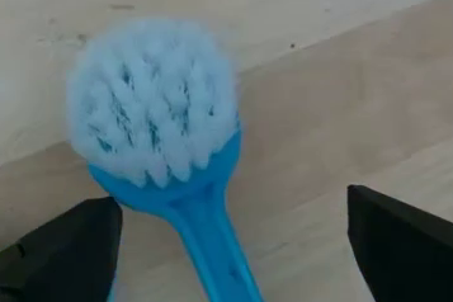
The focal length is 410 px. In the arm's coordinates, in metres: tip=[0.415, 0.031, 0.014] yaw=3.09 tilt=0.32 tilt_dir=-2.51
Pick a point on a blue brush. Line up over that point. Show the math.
Blue brush: pixel (185, 183)
Going straight down, the gripper lands at: (229, 201)
Error right in the picture ≈ -0.014 m
Error up in the picture ≈ 0.009 m
Picture right, in the arm's axes = (cos(yaw), sin(yaw)) = (cos(3.09), sin(3.09)) = (-0.999, 0.052)
Picture up, in the arm's axes = (-sin(yaw), cos(yaw)) = (-0.052, -0.999)
Move = error right · picture right + error up · picture up = -0.014 · (-0.999, 0.052) + 0.009 · (-0.052, -0.999) = (0.014, -0.010) m
Target = tip + move = (0.415, 0.031) + (0.014, -0.010) = (0.429, 0.021) m
Distance to move = √(0.014² + (-0.010)²) = 0.017 m
Lined up before the move (within 0.02 m)? 0.017 < 0.02, so yes
